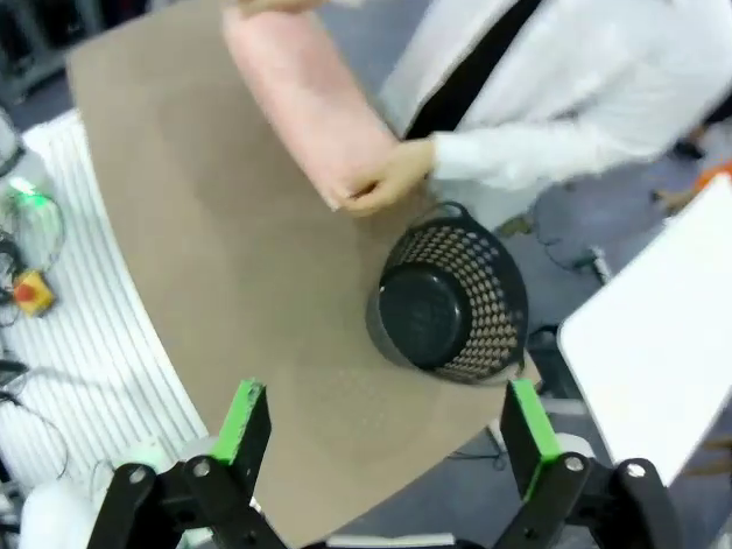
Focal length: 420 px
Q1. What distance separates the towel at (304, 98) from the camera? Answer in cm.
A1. 61.1cm

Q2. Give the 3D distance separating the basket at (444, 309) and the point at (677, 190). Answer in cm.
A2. 262.1cm

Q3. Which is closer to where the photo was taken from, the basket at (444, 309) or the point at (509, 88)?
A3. the point at (509, 88)

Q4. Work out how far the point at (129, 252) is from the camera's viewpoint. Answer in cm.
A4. 69.1cm

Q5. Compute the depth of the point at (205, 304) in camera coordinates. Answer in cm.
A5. 70.4cm

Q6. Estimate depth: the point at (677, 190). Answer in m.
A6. 2.332m

